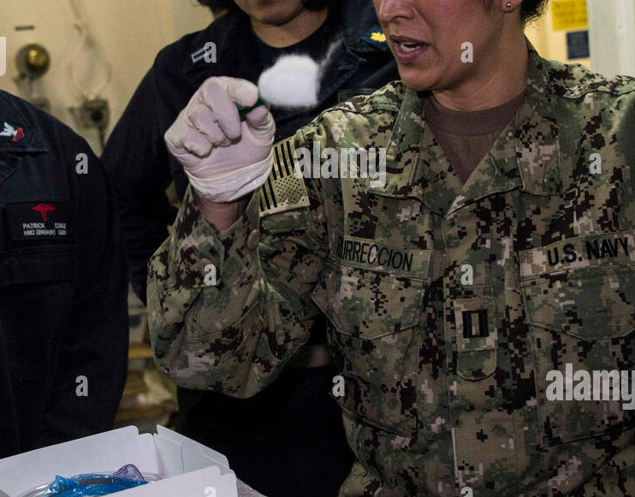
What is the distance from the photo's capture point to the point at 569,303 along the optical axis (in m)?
1.06

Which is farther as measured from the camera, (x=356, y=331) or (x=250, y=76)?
(x=250, y=76)

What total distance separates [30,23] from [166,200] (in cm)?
125

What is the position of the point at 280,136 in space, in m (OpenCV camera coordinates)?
(-0.06, -0.17, 1.51)

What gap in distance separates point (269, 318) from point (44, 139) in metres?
0.54

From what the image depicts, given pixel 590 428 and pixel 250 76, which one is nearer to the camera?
pixel 590 428

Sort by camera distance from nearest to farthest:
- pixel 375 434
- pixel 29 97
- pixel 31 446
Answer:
1. pixel 375 434
2. pixel 31 446
3. pixel 29 97

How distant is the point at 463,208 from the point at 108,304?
0.61 m

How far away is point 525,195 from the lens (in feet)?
3.60

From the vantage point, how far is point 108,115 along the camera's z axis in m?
2.72

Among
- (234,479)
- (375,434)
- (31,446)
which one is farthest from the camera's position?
(31,446)

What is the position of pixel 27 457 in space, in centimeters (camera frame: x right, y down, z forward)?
(-29, 21, 101)

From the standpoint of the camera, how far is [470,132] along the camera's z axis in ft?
3.81

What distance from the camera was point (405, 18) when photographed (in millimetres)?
1073

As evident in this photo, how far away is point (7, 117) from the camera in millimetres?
1406

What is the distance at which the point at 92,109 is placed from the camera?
2.72 meters

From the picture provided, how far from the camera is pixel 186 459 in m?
1.03

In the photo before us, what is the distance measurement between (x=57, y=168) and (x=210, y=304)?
1.71 feet

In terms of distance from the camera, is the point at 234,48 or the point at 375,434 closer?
the point at 375,434

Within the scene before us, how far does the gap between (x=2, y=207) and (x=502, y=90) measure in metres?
0.71

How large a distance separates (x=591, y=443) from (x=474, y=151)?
357 mm

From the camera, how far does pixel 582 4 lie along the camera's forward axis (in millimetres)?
3191

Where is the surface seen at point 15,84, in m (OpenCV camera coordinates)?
(-0.85, -0.47, 2.76)
